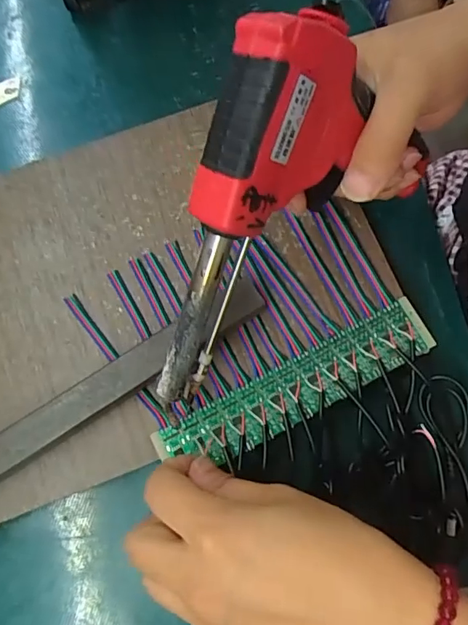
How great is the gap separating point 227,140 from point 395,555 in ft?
0.576

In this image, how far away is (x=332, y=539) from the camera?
0.188 m

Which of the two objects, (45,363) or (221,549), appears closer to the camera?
(221,549)

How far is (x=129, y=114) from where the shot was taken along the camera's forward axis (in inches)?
13.83

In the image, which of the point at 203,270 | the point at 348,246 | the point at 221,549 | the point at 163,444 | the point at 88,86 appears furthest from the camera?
the point at 88,86

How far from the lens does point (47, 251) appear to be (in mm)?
289

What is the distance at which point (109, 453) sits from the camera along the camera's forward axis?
260mm

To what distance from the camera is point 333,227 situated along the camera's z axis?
28.9 centimetres

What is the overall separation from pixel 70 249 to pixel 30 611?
0.209m

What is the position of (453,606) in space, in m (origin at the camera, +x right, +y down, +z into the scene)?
(0.079, 0.106, 0.173)

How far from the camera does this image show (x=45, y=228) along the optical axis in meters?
0.292

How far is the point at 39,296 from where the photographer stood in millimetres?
284

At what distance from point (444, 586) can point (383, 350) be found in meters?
0.123

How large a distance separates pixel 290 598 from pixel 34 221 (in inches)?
9.68

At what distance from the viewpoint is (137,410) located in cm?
26.7

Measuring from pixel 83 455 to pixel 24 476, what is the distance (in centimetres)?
3.2

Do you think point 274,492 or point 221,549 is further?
point 274,492

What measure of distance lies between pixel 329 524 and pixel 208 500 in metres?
0.051

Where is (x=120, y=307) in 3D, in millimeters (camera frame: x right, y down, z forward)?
(-67, -3, 280)

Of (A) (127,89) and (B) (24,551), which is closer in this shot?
(B) (24,551)

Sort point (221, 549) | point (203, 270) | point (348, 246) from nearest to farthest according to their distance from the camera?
point (221, 549) < point (203, 270) < point (348, 246)

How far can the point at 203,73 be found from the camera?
358 mm

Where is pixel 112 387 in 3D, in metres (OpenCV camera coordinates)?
(-0.064, 0.040, 0.253)
